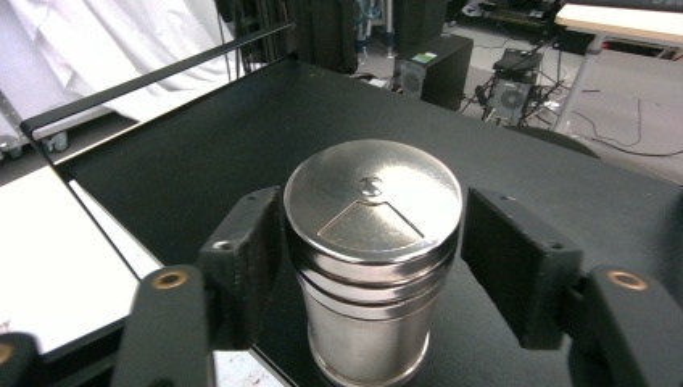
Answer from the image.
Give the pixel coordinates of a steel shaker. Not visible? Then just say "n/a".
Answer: (371, 258)
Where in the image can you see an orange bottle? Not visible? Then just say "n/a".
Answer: n/a
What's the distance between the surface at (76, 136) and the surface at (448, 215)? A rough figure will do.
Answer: 2084 mm.
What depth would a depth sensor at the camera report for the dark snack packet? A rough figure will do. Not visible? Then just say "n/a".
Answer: n/a
